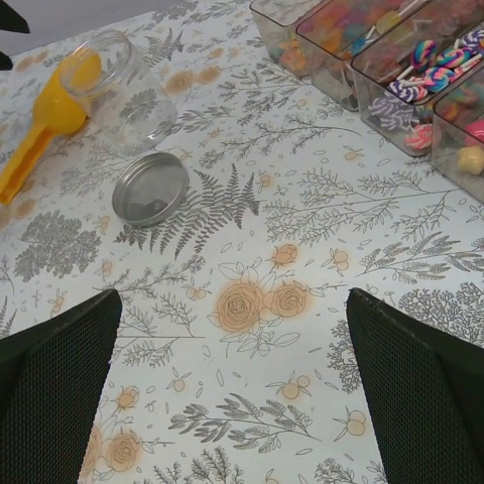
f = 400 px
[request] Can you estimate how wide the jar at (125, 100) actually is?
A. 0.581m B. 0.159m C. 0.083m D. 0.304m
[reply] C
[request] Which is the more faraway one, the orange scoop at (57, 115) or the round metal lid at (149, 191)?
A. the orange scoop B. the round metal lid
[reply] A
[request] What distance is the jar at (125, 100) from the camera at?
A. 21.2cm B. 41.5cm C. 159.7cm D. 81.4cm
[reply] B
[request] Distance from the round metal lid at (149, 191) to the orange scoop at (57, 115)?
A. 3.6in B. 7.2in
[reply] B
